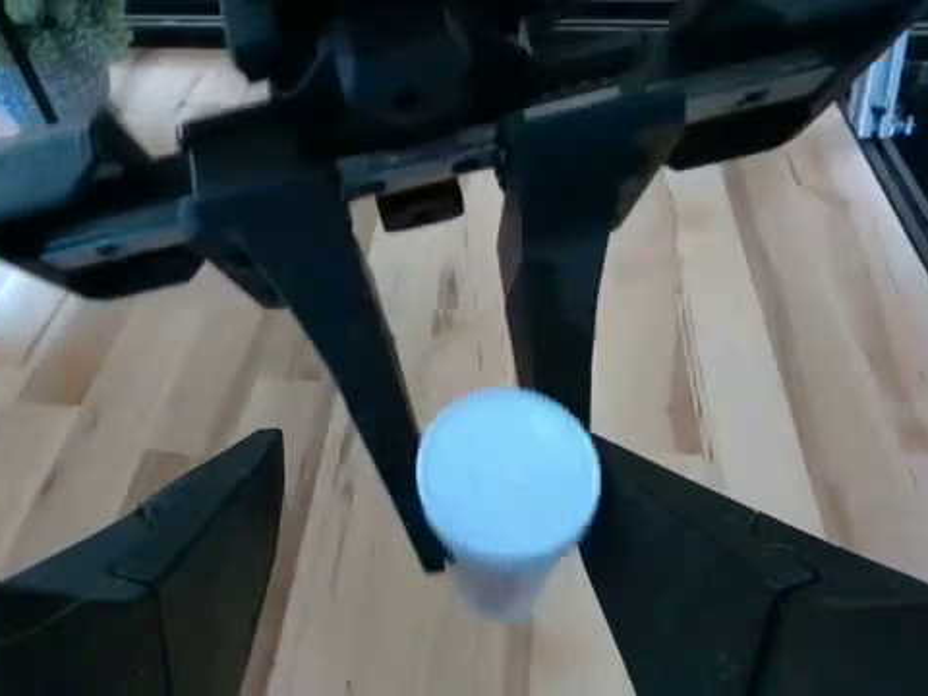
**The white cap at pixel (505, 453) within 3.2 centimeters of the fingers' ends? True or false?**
true

